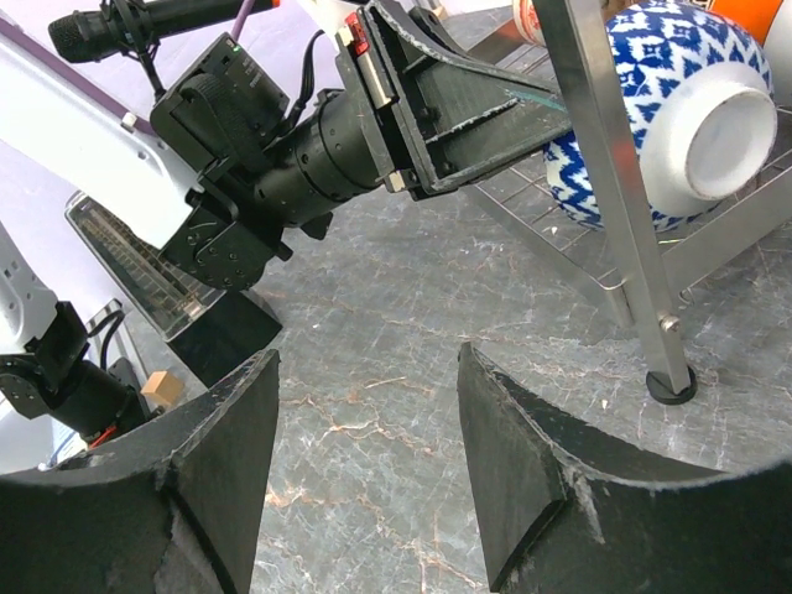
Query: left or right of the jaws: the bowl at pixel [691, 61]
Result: Right.
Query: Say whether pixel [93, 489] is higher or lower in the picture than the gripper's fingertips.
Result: Lower.
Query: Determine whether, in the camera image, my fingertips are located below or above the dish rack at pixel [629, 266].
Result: Below.
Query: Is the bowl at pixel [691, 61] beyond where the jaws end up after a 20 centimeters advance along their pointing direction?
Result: No.
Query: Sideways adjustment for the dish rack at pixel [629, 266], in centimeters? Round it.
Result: Right: 11 centimeters.
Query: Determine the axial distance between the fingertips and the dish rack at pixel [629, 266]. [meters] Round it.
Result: 0.07 meters.
